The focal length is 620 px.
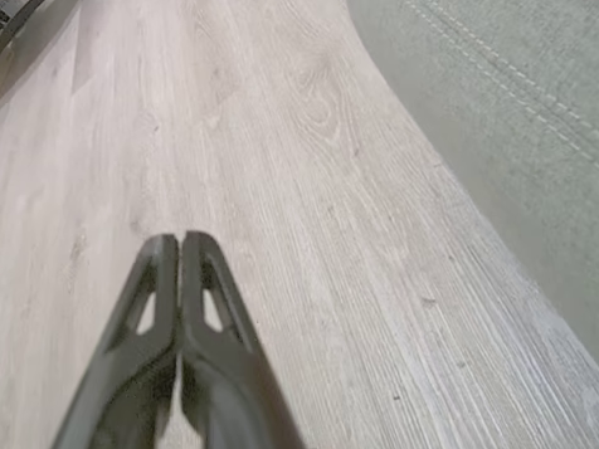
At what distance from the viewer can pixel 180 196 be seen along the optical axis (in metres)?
1.063

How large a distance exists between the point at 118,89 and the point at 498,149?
135.6cm

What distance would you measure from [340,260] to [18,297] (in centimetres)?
79.4

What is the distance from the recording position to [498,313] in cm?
63.3

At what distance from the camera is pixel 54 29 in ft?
7.453

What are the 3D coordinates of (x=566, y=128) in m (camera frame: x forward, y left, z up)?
(0.261, -0.100, 0.037)

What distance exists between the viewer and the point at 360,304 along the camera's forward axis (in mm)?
728

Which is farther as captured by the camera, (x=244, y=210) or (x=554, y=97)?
(x=244, y=210)

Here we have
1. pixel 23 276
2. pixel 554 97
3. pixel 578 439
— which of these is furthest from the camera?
pixel 23 276

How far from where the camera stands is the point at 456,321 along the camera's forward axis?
655mm

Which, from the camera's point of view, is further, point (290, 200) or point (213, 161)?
point (213, 161)

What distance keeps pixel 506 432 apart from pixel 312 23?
75.1 centimetres

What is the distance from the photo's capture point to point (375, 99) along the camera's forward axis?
0.900 metres

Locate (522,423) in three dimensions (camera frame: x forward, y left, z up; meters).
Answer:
(0.574, -0.176, -0.158)

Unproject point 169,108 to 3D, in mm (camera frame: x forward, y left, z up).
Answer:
(1271, 266, 237)

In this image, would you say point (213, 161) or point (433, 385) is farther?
point (213, 161)

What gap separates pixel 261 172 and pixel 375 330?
0.343m

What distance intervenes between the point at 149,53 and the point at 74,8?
3.204ft

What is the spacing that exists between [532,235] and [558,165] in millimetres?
33

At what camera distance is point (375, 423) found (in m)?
0.649

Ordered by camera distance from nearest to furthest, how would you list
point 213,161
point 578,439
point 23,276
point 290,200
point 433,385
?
point 578,439 → point 433,385 → point 290,200 → point 213,161 → point 23,276

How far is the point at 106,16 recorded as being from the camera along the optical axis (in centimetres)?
192.7

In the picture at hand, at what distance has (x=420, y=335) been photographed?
0.669 meters
